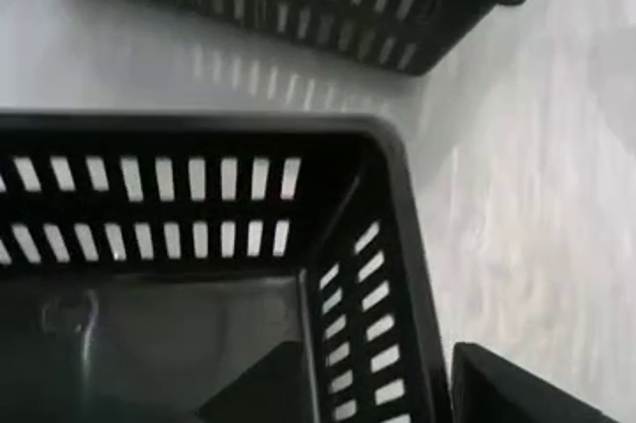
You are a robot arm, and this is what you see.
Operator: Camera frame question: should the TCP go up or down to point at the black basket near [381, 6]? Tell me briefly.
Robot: Up, as the camera sees it.
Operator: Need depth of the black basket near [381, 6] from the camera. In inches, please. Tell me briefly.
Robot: The black basket near [381, 6] sits about 6.2 inches away.
